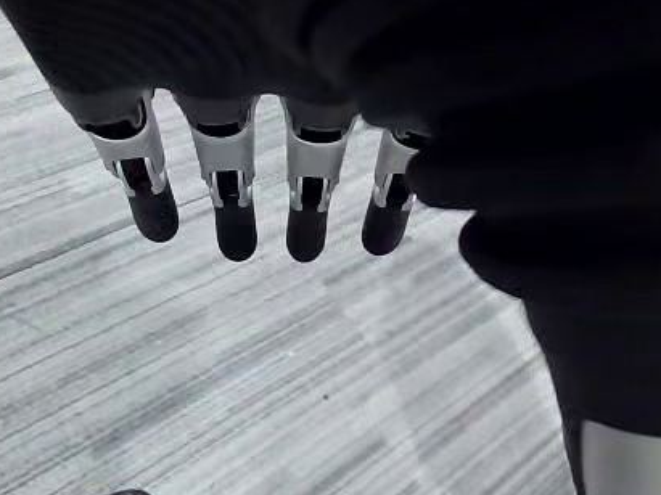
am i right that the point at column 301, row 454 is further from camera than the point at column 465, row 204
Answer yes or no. Yes.
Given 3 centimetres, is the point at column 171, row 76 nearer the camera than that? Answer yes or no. No.
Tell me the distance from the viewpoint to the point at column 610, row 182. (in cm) 5.3 centimetres.
